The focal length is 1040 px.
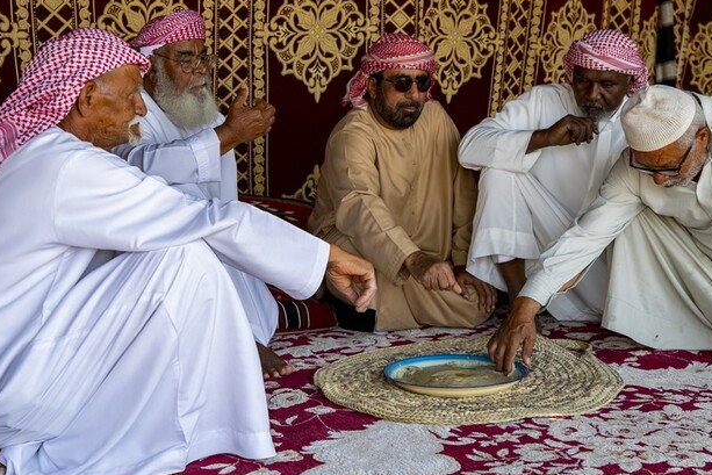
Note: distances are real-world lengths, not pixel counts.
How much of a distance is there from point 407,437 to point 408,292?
1.36 metres

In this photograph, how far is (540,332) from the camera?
12.3 feet

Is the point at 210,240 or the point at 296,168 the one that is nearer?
the point at 210,240

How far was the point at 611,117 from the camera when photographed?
4020mm

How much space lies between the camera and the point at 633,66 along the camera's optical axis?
13.1 feet

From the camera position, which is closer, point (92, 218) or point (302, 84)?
point (92, 218)

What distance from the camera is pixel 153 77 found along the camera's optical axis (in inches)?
153

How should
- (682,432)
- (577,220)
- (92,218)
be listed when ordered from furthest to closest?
(577,220) > (682,432) > (92,218)

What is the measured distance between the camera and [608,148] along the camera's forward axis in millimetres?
3986

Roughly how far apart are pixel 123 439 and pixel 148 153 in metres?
1.31

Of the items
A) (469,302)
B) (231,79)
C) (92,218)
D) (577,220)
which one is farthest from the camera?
(231,79)

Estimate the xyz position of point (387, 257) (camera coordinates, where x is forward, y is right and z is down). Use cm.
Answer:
(366, 11, 7)

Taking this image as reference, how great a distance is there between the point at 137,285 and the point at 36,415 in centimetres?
35

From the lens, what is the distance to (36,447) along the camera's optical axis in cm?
236

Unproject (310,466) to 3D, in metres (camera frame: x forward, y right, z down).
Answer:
(2.43, -0.10, 0.53)

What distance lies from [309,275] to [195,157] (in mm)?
1157

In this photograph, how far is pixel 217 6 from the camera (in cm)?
460

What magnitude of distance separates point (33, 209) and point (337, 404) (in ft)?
3.55

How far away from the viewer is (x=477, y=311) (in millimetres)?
3939

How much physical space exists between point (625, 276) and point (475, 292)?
0.60 metres

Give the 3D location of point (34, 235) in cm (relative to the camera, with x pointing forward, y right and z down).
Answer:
(220, -68, -1)

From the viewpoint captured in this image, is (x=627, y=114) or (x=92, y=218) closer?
(x=92, y=218)

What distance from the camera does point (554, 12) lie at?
5.35m
